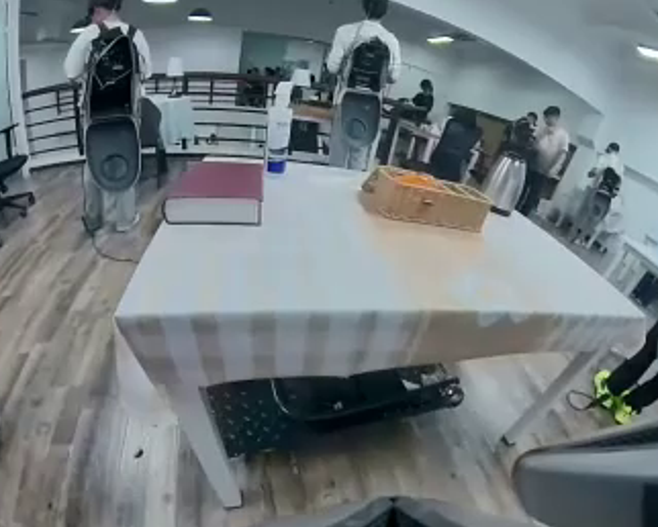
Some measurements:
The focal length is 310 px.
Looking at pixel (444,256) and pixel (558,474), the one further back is pixel (444,256).
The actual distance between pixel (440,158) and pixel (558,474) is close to 3528 millimetres.
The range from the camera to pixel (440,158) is 3198 millimetres.
